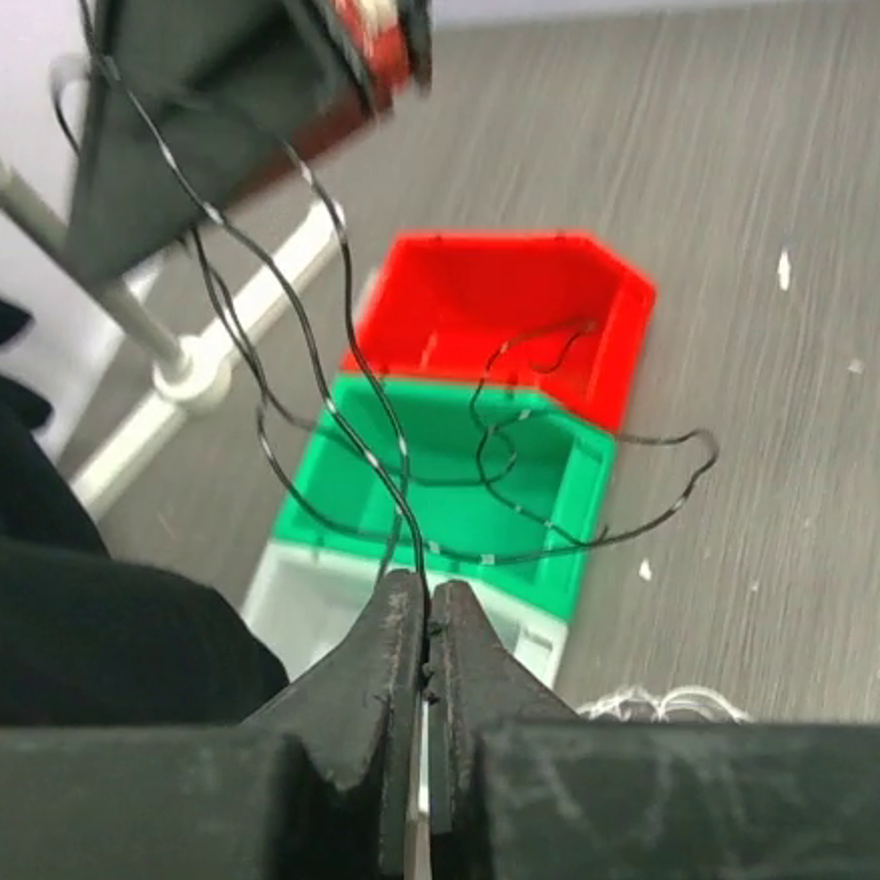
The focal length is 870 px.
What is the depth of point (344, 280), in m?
0.73
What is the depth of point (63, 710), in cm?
27.4
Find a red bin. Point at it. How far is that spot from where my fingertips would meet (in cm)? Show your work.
Where the fingertips would meet: at (421, 591), depth ≈ 14.9 cm
Red bin: at (475, 292), depth ≈ 62.7 cm
Forward = object depth - fingertip depth = 62.7 - 14.9 = 47.8 cm
Right of the fingertips ≈ 3.1 cm
Down from the fingertips ≈ -15.9 cm
Straight-line distance = √(forward² + right² + down²) = √(47.8² + 3.1² + (-15.9)²) = 50.5 cm
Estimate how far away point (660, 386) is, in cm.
58.0
